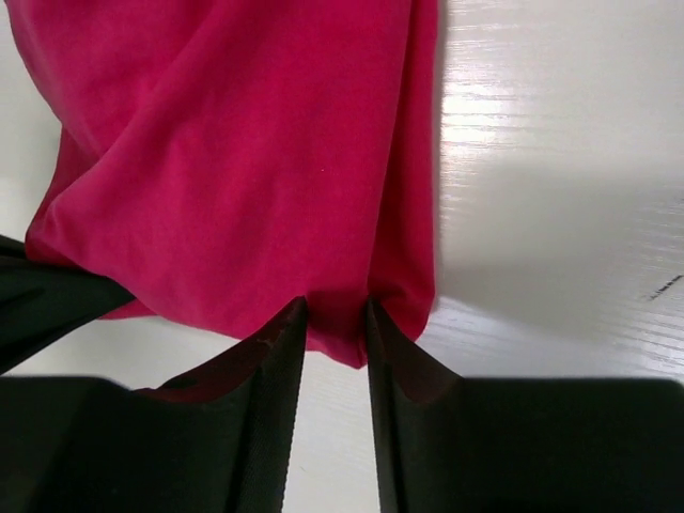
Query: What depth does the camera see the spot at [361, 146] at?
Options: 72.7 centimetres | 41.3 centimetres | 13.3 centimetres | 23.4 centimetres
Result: 13.3 centimetres
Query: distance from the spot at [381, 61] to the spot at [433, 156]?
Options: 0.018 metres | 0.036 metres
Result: 0.036 metres
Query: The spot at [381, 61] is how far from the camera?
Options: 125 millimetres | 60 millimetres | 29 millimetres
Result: 125 millimetres
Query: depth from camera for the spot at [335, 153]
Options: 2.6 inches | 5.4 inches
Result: 5.4 inches
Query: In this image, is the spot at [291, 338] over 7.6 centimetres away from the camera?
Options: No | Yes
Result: Yes
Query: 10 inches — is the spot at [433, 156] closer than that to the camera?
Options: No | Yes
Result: Yes
